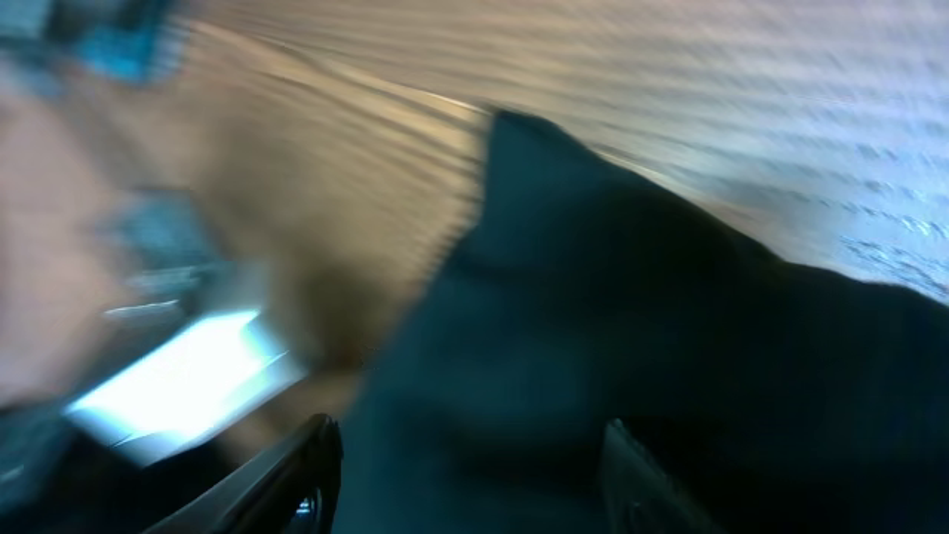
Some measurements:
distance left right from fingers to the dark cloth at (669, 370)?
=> 5.7 cm to the right
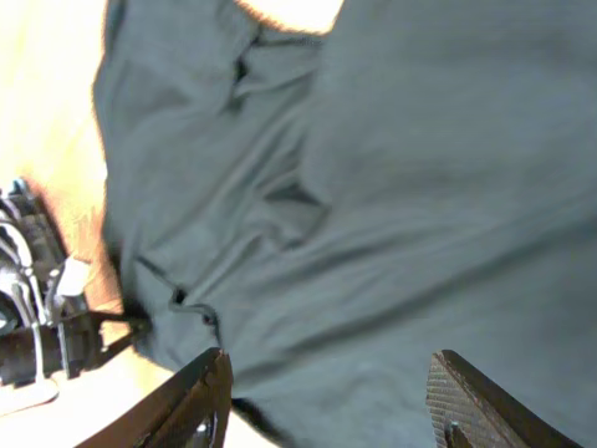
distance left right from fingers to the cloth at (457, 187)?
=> 7.4 cm to the right
